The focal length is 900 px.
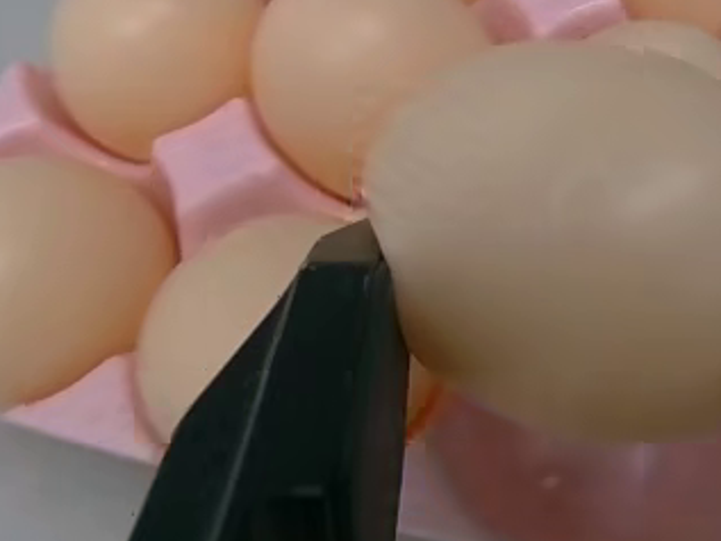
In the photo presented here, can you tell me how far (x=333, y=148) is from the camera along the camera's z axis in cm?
13.4

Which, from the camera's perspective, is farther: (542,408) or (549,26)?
(549,26)

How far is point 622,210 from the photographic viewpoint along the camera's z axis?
7.1cm

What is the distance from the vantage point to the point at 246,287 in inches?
4.61

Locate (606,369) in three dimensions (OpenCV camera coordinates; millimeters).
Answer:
(21, 8, 75)

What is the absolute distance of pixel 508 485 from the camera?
115 millimetres

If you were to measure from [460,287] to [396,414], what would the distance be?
0.64 inches

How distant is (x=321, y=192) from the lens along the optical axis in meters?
0.14

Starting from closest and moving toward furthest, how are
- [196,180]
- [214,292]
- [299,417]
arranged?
[299,417] < [214,292] < [196,180]

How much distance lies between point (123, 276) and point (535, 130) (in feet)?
0.26

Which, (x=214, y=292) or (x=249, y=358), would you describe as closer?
(x=249, y=358)

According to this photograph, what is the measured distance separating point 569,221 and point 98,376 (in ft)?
0.26

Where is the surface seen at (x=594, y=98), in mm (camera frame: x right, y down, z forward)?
(20, -15, 76)

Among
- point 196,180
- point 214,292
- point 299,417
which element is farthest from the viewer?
point 196,180

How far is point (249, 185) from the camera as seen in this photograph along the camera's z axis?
0.14 metres

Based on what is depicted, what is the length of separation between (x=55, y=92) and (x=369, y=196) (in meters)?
0.10

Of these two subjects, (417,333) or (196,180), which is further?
(196,180)

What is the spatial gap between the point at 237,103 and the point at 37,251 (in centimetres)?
3.7

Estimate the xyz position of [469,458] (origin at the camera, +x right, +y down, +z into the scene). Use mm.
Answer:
(14, 24, 118)

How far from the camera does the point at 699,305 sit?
7.1 cm

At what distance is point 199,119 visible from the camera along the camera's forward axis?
14.6 cm

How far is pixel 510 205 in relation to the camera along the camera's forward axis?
0.07 metres
